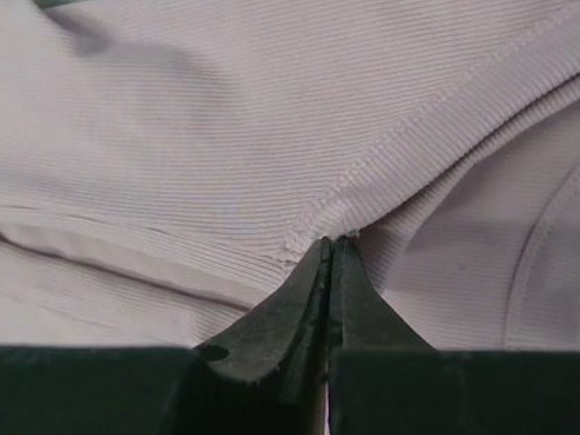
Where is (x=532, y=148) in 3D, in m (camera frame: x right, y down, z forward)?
(0.071, -0.020, 0.152)

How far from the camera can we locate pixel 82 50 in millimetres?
209

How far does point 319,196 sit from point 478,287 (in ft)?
0.194

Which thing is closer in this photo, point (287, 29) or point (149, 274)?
point (287, 29)

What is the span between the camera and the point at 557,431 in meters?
0.030

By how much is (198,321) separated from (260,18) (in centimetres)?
11.1

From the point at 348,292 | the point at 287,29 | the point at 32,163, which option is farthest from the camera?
the point at 32,163

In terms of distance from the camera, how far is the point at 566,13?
13.9 cm

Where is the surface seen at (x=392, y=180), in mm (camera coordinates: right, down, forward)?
(31, -11, 161)

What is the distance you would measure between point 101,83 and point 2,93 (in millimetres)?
50

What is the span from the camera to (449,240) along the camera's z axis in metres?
0.167

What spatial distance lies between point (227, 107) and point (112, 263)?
81 millimetres

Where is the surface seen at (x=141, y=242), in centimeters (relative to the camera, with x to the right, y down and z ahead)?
(-5.4, 0.9, 20.9)

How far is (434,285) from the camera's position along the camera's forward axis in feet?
0.561

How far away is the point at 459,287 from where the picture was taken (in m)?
0.169

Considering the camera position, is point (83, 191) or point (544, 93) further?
point (83, 191)

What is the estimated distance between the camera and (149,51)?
7.85 inches

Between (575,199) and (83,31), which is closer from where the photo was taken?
(575,199)

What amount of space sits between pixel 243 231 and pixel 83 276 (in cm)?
7.7

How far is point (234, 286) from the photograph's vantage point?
0.204 meters

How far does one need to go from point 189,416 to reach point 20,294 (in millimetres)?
232

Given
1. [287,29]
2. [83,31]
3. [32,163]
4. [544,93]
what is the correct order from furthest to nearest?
[32,163]
[83,31]
[287,29]
[544,93]

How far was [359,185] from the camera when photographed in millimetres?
167
